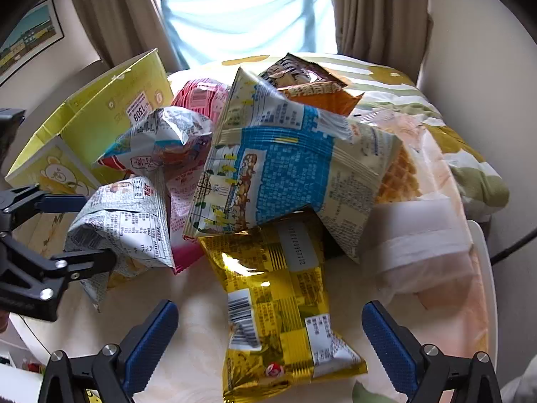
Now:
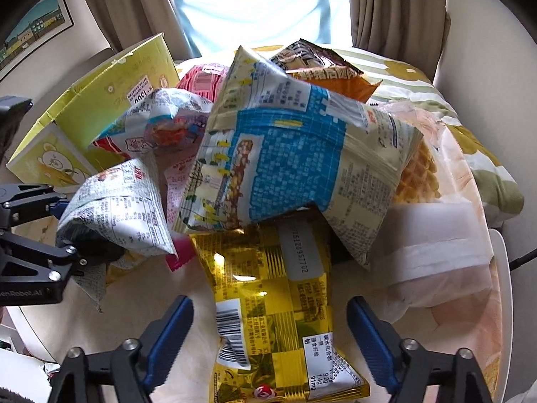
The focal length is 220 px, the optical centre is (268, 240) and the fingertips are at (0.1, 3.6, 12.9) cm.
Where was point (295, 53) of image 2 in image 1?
[284, 69]
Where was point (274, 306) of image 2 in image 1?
[278, 293]
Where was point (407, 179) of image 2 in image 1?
[388, 182]
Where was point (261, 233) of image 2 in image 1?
[263, 233]
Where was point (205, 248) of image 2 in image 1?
[214, 248]
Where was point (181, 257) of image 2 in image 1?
[182, 265]
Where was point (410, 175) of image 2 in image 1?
[391, 178]
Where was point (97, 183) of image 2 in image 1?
[109, 193]
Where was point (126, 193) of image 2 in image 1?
[134, 208]
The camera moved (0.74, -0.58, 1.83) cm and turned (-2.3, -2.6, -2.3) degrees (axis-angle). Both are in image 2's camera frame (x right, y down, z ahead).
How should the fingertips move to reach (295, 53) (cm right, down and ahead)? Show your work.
Same point in image 1: (284, 69)
Lens distortion: too large to triangulate
Depth ≈ 17.5 cm
Right of the camera ≈ 3.0 cm
Down from the camera ≈ -20.7 cm
Offset = (right, down, depth) - fingertips = (3.0, -20.7, 17.5) - (0.1, 3.6, 12.9) = (2.9, -24.3, 4.6) cm
Between the fingers? no
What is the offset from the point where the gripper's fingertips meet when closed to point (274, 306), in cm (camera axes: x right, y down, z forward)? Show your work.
Same point in image 1: (278, 293)
Lens distortion: small
Without the rotation = (278, 293) rotated by (2.3, 2.6, 2.3) degrees = (286, 284)
Shift in y = 284 - 306 = -22 px
Pixels from centre = 284 - 240 = 44 px
Depth = (focal length * move down - pixels from centre * move ahead) / shift = (220 * (-0.58) - 44 * 1.83) / (-22) = (-127.6 - 80.52) / (-22) = -208.12 / (-22) = 9.5 cm
Right of the camera = (x - centre x) * depth / focal length = (274 - 268) * 9.5 / 220 = 0.3 cm
Down from the camera = (y - centre y) * depth / focal length = (306 - 240) * 9.5 / 220 = 2.9 cm
Offset = (right, down, depth) - fingertips = (0.3, 2.9, 9.5) - (0.1, 3.6, 12.9) = (0.2, -0.7, -3.4) cm
Between the fingers? maybe
